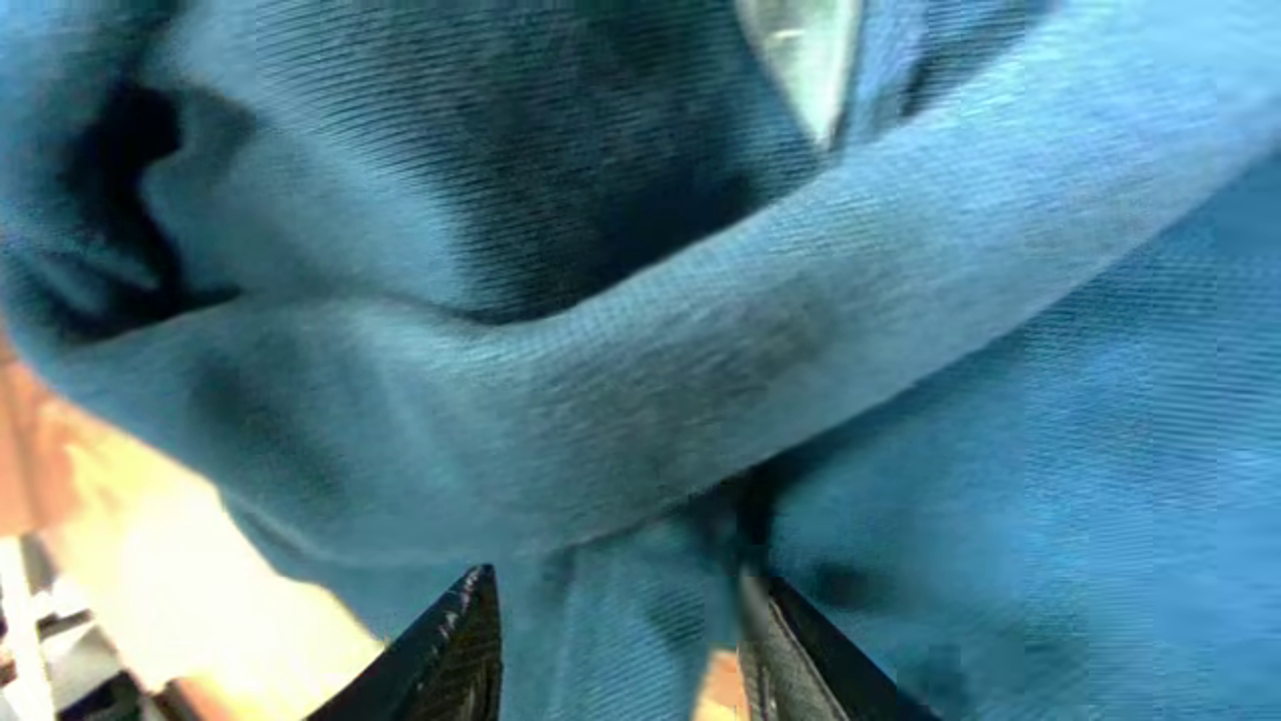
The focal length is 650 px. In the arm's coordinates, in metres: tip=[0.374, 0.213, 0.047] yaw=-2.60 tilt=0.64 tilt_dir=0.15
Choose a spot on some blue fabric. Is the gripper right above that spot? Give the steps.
Blue fabric: at (443, 259)
Spot straight below the gripper: (672, 566)
Offset right in the picture ≈ -0.022 m
Offset up in the picture ≈ 0.049 m
Picture right, in the arm's axes = (cos(yaw), sin(yaw)) = (cos(-2.60), sin(-2.60)) = (-0.857, -0.516)
Picture up, in the arm's axes = (-sin(yaw), cos(yaw)) = (0.516, -0.857)
Move = offset right × picture right + offset up × picture up = -0.022 × (-0.857, -0.516) + 0.049 × (0.516, -0.857) = (0.044, -0.031) m
Target = tip + move = (0.374, 0.213) + (0.044, -0.031) = (0.418, 0.182) m
Distance to move = √(0.044² + (-0.031)²) = 0.054 m
Lined up (within 0.02 m)? 0.054 ≥ 0.02, so no
